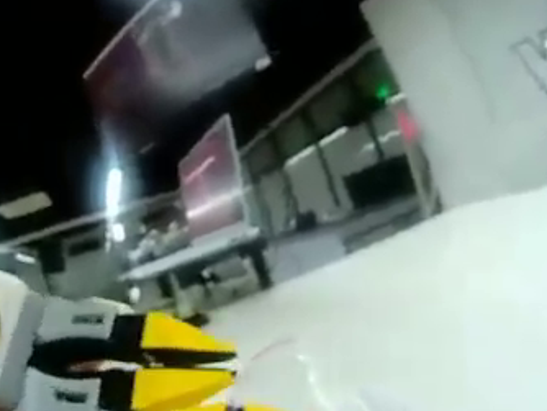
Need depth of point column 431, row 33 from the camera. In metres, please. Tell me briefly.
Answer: 2.39 m, roughly.
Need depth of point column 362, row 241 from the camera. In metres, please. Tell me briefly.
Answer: 2.37 m, roughly.
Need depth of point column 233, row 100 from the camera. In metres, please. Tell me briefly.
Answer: 0.73 m, roughly.
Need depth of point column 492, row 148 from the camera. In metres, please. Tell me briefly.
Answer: 2.26 m, roughly.
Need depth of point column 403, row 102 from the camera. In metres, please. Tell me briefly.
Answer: 2.77 m, roughly.
